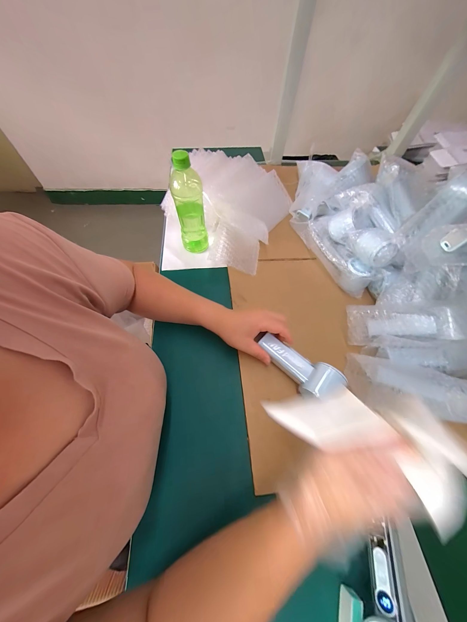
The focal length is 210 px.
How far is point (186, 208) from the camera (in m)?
0.423
